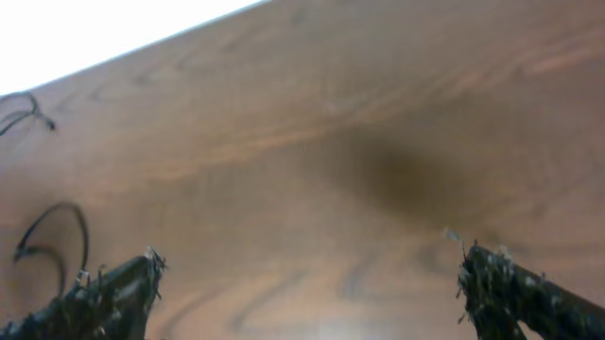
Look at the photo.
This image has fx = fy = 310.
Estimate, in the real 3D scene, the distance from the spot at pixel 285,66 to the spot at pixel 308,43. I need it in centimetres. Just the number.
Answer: 5.7
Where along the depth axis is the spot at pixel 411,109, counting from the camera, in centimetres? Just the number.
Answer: 41.6
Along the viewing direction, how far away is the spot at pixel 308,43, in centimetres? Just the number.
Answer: 51.7
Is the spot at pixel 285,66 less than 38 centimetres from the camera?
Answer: nope
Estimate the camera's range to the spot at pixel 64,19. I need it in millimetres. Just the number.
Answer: 579
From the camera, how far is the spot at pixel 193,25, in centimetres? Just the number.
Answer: 62.3
